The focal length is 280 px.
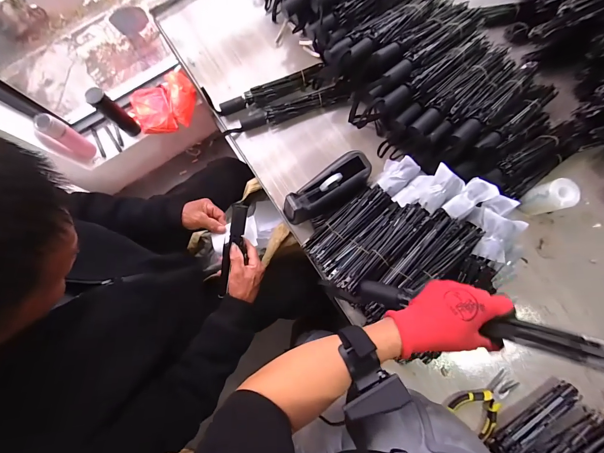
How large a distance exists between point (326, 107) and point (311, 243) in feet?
1.141

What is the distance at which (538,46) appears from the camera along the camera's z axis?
66.4 cm

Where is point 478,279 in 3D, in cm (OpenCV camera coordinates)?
(30.2, 9.1, 49.7)

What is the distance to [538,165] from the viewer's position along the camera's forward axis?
0.633 m

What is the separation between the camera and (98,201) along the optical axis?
55.7 centimetres

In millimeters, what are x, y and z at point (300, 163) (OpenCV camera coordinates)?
(-5, -161, 719)

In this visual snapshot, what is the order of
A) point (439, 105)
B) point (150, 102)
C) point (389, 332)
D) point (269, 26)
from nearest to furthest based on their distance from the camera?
point (389, 332) → point (439, 105) → point (269, 26) → point (150, 102)

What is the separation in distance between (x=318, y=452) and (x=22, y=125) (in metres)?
1.220

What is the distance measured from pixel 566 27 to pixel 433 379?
80.3cm

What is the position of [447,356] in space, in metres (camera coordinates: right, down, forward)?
(0.305, 0.273, 0.609)

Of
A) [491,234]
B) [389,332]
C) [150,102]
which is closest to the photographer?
[389,332]

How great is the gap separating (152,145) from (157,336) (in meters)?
0.996

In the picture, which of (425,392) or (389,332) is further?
(425,392)

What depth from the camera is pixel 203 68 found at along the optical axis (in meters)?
0.726

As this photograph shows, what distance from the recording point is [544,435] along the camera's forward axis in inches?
22.74

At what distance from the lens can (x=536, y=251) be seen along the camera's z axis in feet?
2.129

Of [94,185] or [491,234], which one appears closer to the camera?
[491,234]

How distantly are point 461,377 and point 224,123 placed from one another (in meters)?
0.786

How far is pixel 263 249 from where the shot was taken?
0.762 meters

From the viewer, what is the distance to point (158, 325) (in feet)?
1.674

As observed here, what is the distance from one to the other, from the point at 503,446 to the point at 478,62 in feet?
2.571

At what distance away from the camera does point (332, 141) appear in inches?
28.21

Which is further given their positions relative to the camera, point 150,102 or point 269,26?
point 150,102
